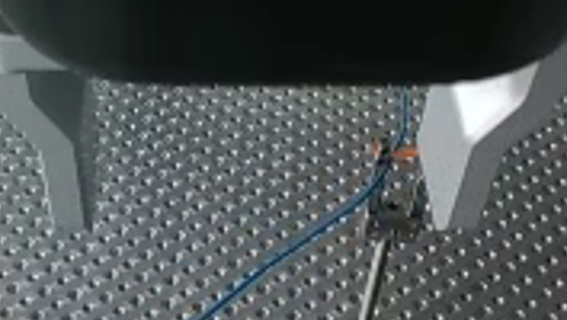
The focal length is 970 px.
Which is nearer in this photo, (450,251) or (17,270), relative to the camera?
(17,270)

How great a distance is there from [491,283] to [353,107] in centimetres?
19.5

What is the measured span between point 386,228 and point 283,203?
7.24 inches

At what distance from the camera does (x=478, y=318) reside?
63.0 centimetres

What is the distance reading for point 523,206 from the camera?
71.1 centimetres

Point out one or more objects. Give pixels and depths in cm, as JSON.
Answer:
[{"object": "clip post", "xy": [369, 292], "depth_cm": 56.4}]

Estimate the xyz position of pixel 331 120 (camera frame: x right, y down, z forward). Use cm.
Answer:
(3.7, -3.1, 76.8)

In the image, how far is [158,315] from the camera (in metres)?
0.606

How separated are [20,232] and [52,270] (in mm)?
43

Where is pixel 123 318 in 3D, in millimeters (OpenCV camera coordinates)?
(-100, 99, 601)

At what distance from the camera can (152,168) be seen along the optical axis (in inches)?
27.81

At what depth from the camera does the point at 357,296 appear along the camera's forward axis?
63.4 centimetres

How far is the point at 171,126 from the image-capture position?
744 millimetres

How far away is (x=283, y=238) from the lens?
66.6 cm

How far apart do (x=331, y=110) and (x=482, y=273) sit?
187mm

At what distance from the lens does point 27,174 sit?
68.8cm
